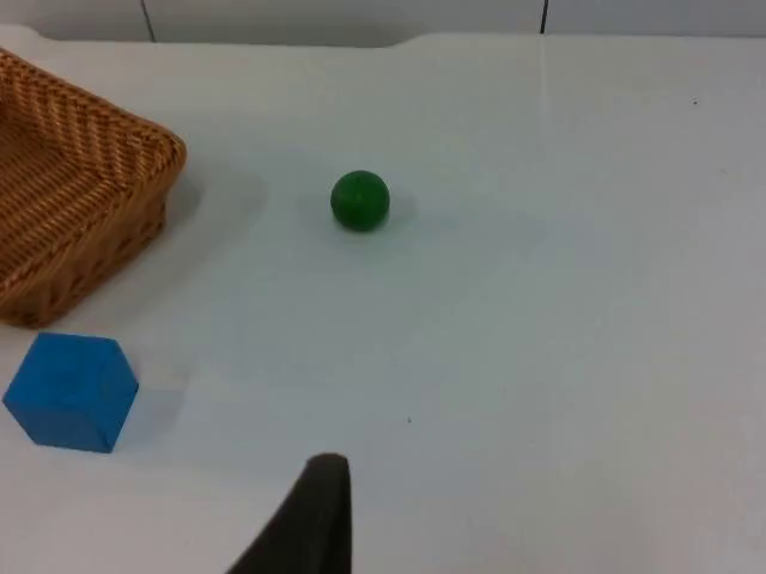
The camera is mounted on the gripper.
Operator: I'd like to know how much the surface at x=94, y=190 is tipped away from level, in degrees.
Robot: 2
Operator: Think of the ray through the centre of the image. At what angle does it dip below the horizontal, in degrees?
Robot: 48
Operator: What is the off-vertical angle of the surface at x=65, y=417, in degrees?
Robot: 2
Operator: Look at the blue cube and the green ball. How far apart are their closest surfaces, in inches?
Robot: 7.2
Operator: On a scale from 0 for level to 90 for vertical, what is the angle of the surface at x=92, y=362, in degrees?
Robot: 13
